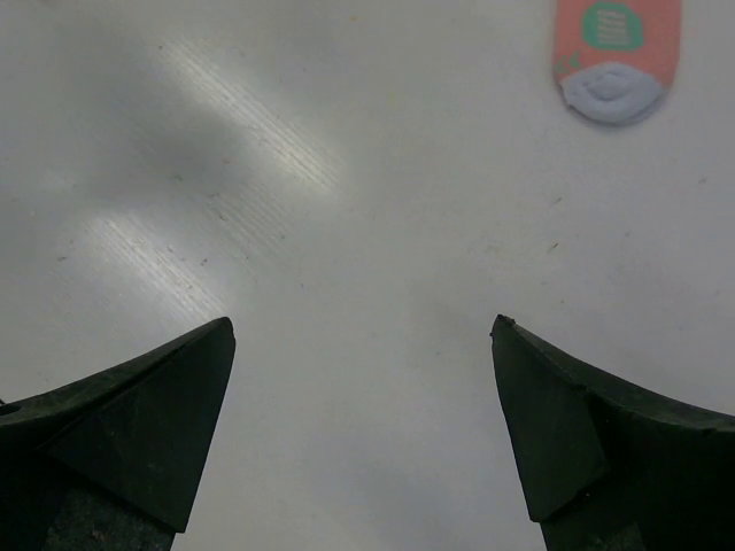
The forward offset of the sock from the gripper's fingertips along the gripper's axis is 25.0 centimeters.
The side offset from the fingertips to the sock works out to 17.8 centimeters right.
